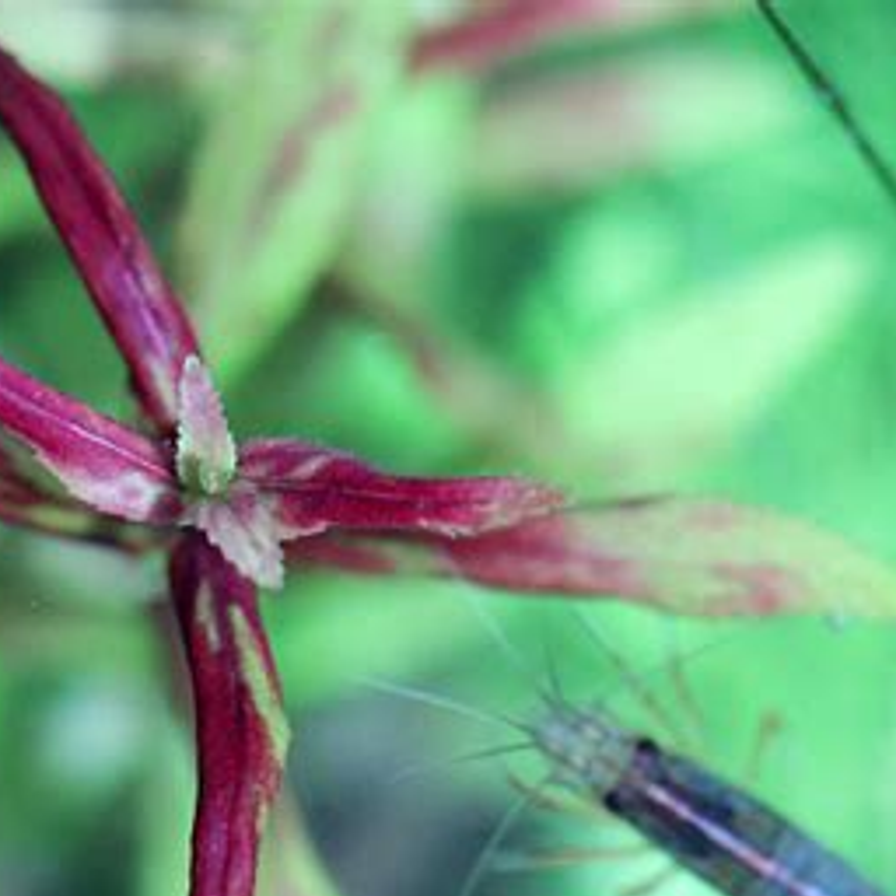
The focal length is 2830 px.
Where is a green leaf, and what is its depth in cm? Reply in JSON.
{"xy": [712, 362], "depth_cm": 19.6}
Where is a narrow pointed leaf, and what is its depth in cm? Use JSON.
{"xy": [652, 558], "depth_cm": 13.9}
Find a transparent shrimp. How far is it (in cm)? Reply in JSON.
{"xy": [733, 841], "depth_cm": 14.7}
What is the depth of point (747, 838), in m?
0.147
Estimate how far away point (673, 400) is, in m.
0.197
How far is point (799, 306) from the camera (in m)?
0.192
